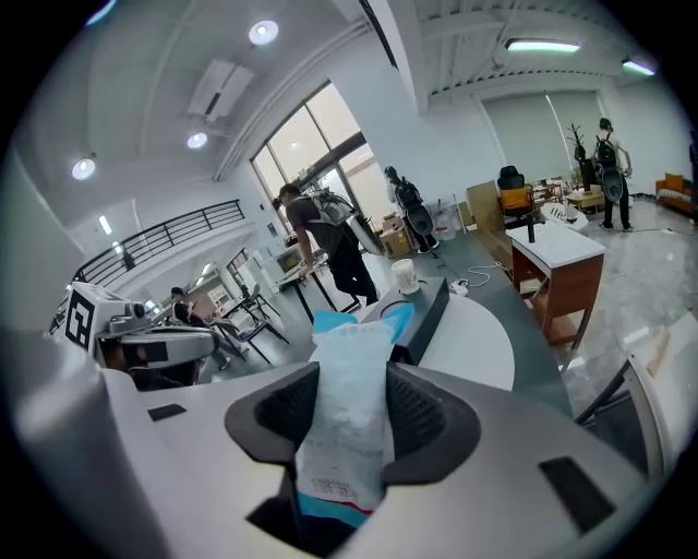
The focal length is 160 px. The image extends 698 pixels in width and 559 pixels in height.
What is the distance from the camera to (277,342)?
2.284 m

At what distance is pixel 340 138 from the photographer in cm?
322.2

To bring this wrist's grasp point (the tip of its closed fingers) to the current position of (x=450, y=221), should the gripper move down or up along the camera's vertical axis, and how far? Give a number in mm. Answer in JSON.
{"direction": "up", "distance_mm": 1183}

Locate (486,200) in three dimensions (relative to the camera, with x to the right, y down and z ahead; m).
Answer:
(2.619, -1.608, 2.493)

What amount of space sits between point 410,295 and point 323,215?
112.4 centimetres

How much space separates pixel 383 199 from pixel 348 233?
2.867 metres

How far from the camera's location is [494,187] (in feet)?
7.624

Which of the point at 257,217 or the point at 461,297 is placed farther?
the point at 257,217

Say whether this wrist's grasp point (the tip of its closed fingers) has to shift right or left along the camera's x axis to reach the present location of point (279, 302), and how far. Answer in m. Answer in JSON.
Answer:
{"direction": "left", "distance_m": 1.871}

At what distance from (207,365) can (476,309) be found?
377.4 cm

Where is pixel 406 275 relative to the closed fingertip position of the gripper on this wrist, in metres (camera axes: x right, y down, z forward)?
(0.146, -0.072, 0.307)

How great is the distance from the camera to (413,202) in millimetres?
2247

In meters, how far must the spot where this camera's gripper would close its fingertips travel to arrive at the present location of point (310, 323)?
2.449

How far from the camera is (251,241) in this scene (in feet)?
19.188

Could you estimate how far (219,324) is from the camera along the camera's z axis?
1.730m

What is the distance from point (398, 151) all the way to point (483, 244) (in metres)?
2.415

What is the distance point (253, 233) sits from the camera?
18.220ft

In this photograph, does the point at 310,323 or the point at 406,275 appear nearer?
the point at 406,275

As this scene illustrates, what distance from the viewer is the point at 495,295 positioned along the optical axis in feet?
3.752

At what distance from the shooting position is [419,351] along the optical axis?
1.017ft

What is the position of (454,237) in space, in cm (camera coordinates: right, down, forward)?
(187.0, -83.5, 269.9)

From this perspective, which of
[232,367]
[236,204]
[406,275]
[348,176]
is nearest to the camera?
[406,275]

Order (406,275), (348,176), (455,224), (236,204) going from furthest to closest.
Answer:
(236,204) → (348,176) → (455,224) → (406,275)

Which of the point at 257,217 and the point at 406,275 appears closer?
the point at 406,275

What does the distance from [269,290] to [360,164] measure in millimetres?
4891

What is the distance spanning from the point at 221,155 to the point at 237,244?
129.60 inches

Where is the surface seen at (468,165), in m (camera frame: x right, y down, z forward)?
(2.217, -2.244, 2.375)
